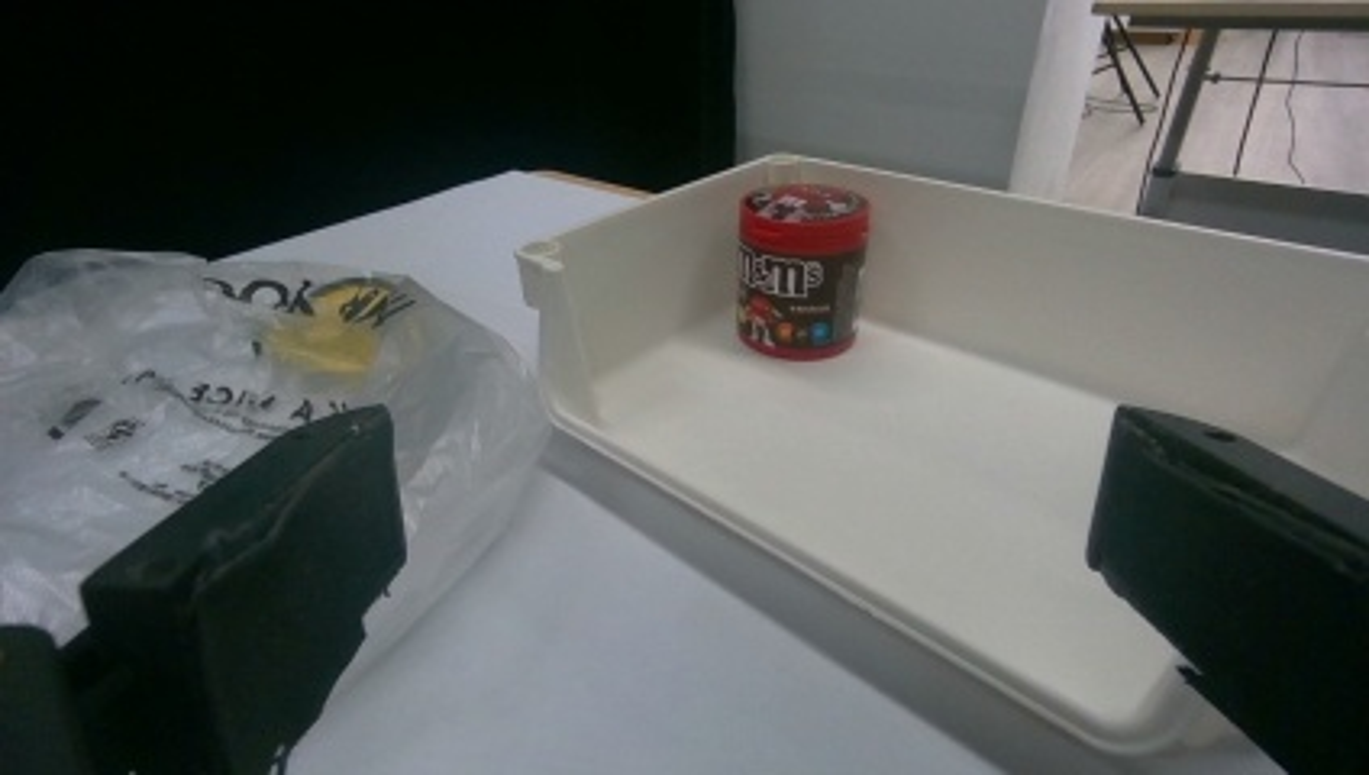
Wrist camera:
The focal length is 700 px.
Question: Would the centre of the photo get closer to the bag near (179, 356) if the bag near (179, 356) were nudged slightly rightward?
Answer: yes

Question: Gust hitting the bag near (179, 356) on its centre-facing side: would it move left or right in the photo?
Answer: left

